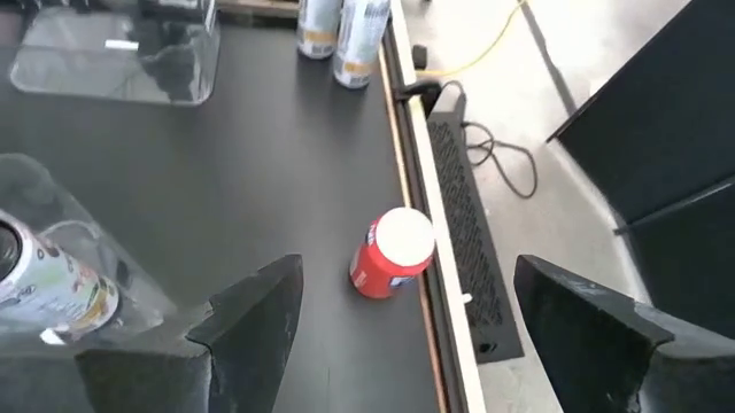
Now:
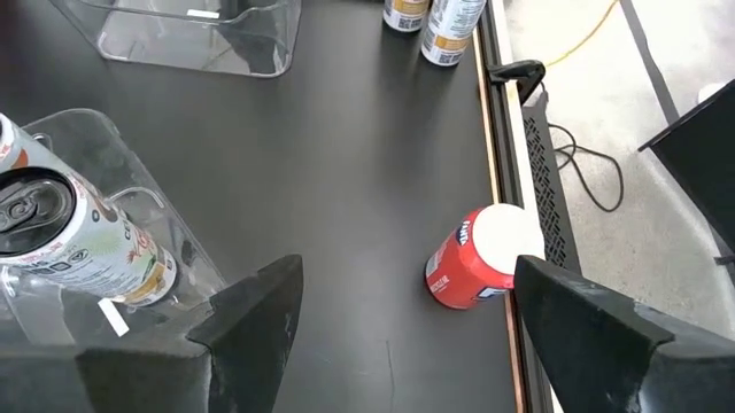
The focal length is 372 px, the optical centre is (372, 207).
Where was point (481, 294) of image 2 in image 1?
[392, 283]
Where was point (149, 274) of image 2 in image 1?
[93, 301]
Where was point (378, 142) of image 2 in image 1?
[300, 160]
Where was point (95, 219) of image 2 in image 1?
[41, 257]
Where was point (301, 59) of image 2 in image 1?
[223, 86]
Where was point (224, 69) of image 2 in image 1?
[145, 98]
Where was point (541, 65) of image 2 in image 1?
[438, 84]
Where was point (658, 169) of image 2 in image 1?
[564, 157]
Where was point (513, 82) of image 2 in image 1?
[417, 97]
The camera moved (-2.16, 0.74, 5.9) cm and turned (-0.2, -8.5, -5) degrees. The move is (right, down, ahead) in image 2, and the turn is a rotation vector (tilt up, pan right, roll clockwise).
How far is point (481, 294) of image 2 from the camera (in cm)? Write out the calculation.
Match in image 1: (392, 283)
Lens distortion: small
With the camera's turn undone = (392, 283) rotated by (0.2, 8.5, 5) degrees = (441, 287)
Shift in x = 441 - 481 = -40 px
Pixels from centre = 441 - 372 = 69 px
Depth = (focal length · move right - pixels from centre · move ahead) / shift = (372 · (-2.16) - 69 · 5.9) / (-40) = (-803.52 - 407.1) / (-40) = -1210.62 / (-40) = 30.3 cm
